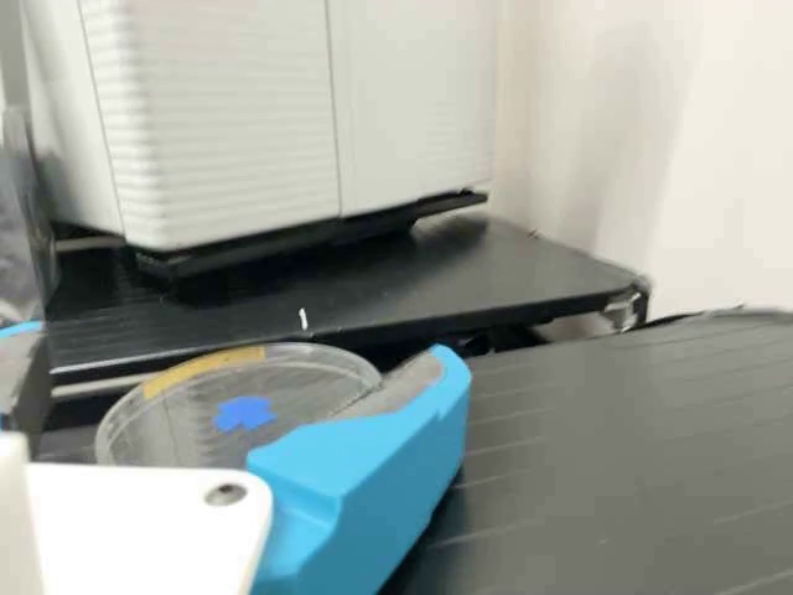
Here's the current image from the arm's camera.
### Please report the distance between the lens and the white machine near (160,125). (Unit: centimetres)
27.6 cm from the camera.

